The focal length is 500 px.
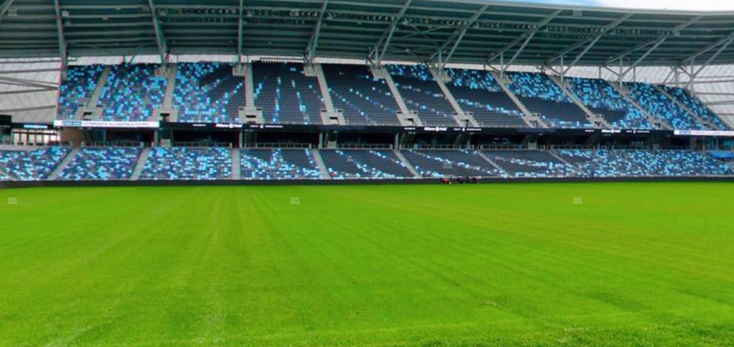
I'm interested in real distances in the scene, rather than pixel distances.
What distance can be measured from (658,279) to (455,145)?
5194cm

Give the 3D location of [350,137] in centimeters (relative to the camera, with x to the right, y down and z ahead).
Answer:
(-193, -411, 5691)

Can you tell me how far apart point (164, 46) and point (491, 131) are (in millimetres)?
36469

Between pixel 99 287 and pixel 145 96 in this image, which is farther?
pixel 145 96

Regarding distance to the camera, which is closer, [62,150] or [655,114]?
[62,150]

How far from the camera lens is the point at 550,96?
62.8 metres

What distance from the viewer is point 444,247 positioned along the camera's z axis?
10.9 metres

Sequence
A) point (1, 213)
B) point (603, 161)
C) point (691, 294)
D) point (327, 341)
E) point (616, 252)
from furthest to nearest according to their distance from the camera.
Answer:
1. point (603, 161)
2. point (1, 213)
3. point (616, 252)
4. point (691, 294)
5. point (327, 341)

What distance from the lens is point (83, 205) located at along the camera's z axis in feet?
74.3

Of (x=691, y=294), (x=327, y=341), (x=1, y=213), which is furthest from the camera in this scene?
(x=1, y=213)

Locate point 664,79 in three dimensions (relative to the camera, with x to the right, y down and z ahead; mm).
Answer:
(41788, -13213, 70250)

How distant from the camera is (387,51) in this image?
196 ft

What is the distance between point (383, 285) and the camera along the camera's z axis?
740cm

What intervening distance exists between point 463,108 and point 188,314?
54.9m

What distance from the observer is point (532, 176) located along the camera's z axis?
52.0 metres

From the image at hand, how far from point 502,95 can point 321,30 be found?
23.9m

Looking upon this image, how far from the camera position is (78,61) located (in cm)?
5519

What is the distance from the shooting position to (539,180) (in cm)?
5038

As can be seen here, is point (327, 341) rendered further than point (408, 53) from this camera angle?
No

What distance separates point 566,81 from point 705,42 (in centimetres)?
1564

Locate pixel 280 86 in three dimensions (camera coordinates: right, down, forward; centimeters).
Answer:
(-987, -987, 5681)

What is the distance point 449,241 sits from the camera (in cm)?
1179

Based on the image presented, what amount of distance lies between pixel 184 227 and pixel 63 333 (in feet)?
31.6
